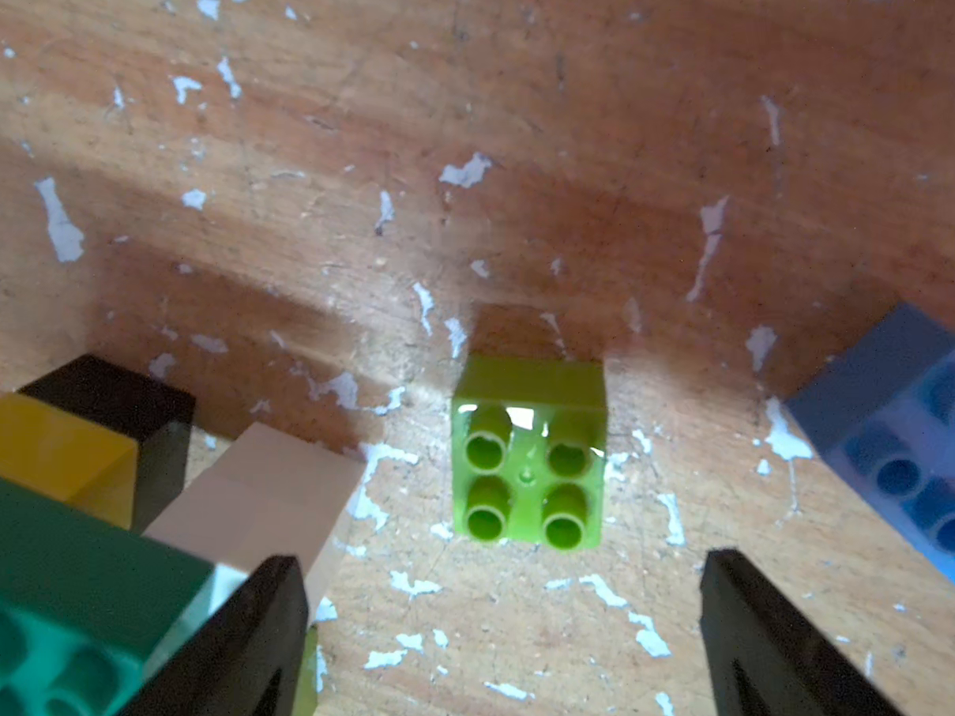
If the image is cropped to the columns between its left edge and the lime green studded cube at pixel (526, 407)'s center, is the blue brick at pixel (915, 417)'s center inside the crop?

no

To list the blue brick at pixel (915, 417) after the lime green studded cube at pixel (526, 407) when naming things across the image from one edge to the other, which edge, right or left, do you begin at?

left

